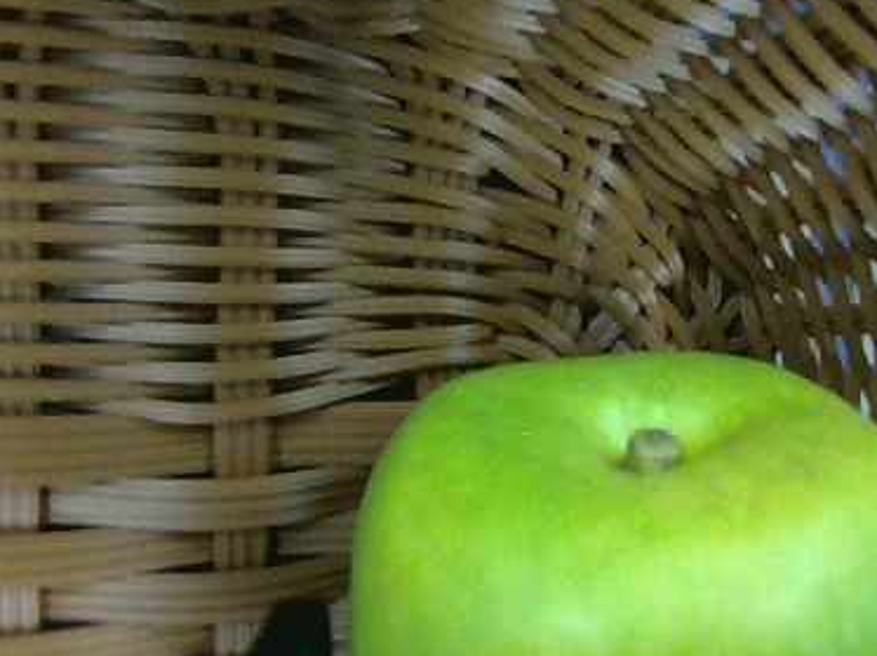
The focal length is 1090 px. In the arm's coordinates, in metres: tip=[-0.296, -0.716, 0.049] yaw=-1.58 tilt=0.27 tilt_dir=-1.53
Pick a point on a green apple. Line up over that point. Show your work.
Green apple: at (645, 570)
Where the gripper would land: (644, 621)
Error right in the image ~ -0.012 m
Error up in the image ~ 0.024 m
Image right, in the arm's axes = (cos(yaw), sin(yaw)) = (cos(-1.58), sin(-1.58)) = (-0.009, -1.000)
Image up, in the arm's axes = (-sin(yaw), cos(yaw)) = (1.000, -0.009)
Move = error right * image right + error up * image up = -0.012 * (-0.009, -1.000) + 0.024 * (1.000, -0.009) = (0.024, 0.012) m
New position = tip + move = (-0.296, -0.716) + (0.024, 0.012) = (-0.272, -0.704) m
Length of the move = sqrt(0.024**2 + 0.012**2) = 0.027 m
Lined up before the move (within 0.02 m)? 0.027 >= 0.02, so no
